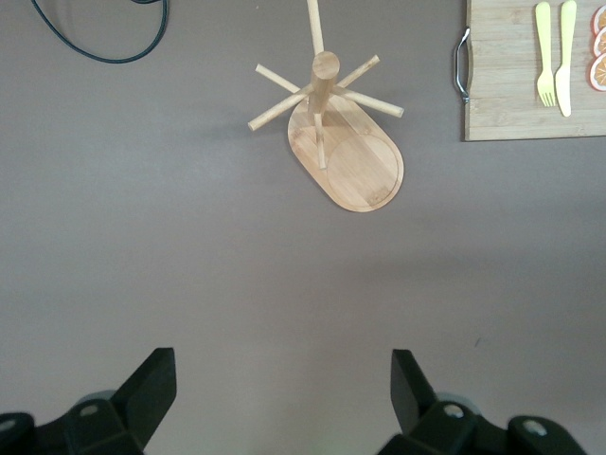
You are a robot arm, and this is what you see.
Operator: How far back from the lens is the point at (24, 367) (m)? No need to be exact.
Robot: About 0.66 metres.
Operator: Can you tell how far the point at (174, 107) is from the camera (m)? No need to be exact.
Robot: About 0.60 metres.
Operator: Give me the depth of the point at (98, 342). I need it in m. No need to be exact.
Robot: About 0.66 metres.
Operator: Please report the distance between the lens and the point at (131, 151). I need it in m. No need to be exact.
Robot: About 0.61 metres.
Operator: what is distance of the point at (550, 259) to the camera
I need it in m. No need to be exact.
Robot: About 0.65 metres.
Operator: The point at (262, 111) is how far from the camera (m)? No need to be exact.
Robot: About 0.61 metres.
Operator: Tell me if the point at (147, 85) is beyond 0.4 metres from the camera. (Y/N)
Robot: Y.
